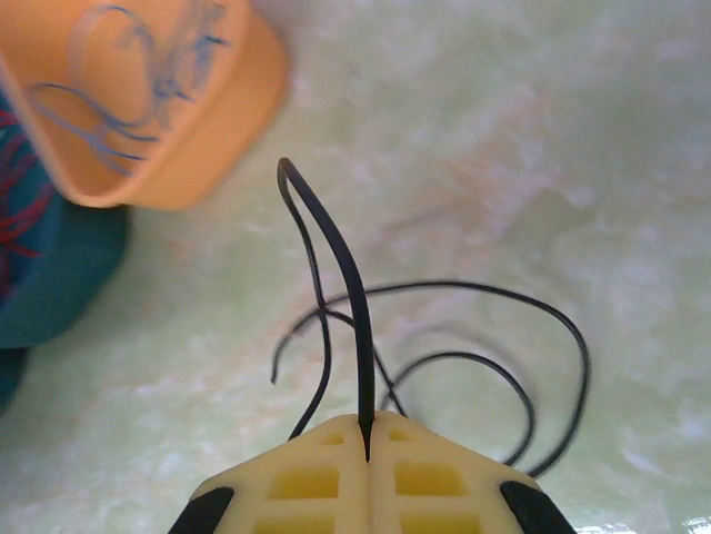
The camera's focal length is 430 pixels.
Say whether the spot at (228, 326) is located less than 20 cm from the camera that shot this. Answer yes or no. no
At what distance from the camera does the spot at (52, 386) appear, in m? Approximately 0.347 m.
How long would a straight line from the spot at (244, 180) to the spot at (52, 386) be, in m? I'd say 0.238 m.
